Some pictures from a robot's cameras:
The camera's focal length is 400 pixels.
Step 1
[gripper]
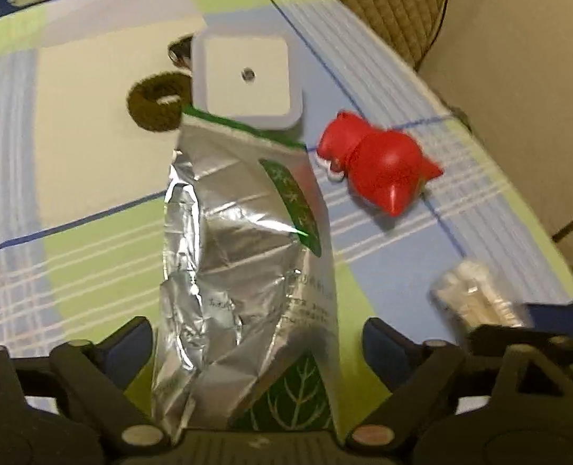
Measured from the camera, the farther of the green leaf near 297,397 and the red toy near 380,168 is the red toy.
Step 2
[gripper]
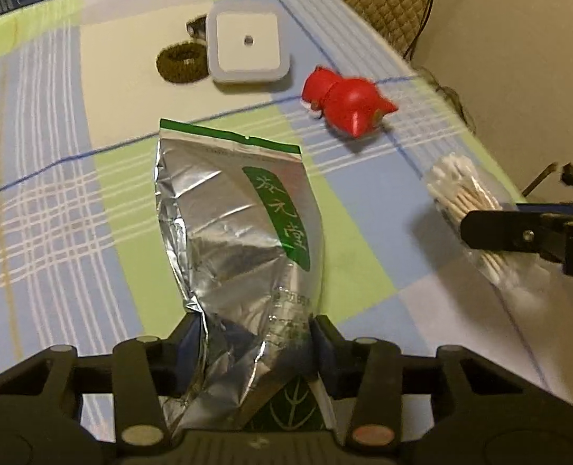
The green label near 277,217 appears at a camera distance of 149 mm.
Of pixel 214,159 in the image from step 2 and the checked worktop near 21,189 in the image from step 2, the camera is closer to pixel 214,159 in the image from step 2.
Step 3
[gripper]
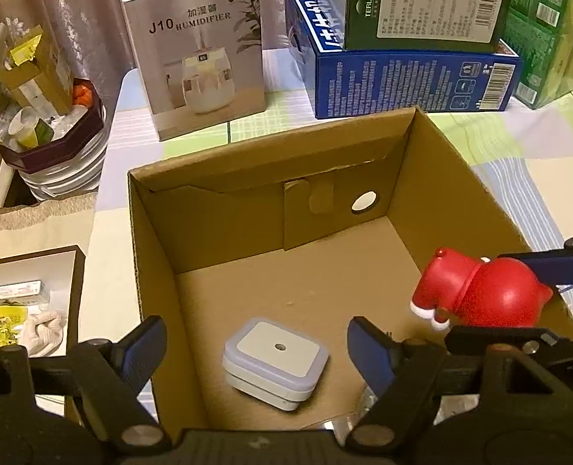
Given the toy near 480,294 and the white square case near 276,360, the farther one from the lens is the white square case.
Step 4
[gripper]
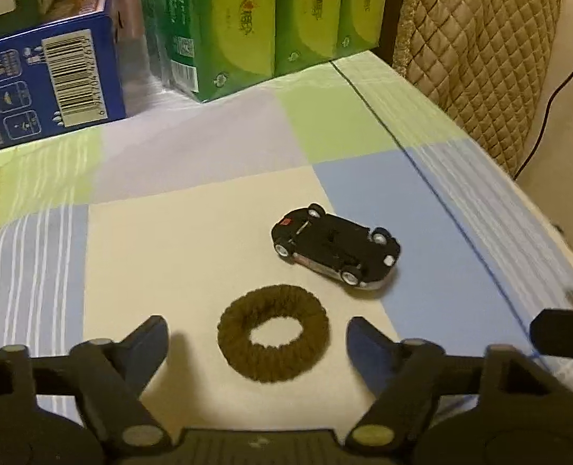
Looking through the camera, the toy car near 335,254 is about 189 mm away.
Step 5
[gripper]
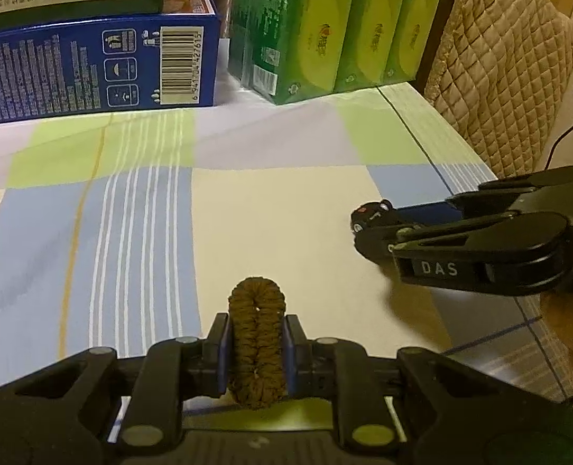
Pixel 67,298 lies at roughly 193 mm from the camera.
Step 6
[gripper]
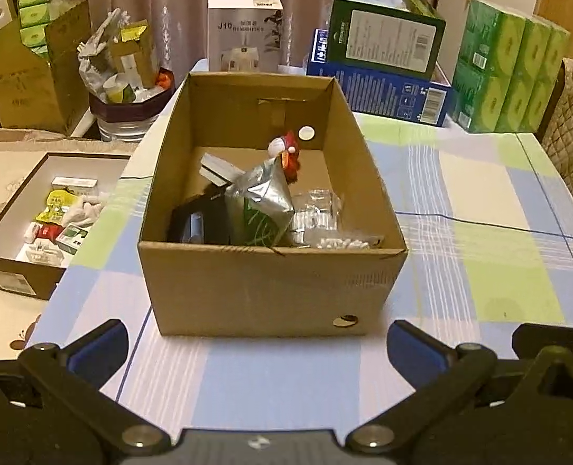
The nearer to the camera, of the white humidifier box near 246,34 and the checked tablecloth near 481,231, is the checked tablecloth.
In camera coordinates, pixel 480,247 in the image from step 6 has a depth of 505 mm.
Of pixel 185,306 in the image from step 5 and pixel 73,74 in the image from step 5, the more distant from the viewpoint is pixel 73,74 in the image from step 5.
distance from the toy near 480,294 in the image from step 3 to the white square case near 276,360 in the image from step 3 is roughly 136 mm
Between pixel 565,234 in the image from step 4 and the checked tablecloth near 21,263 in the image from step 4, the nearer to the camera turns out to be the checked tablecloth near 21,263 in the image from step 4.
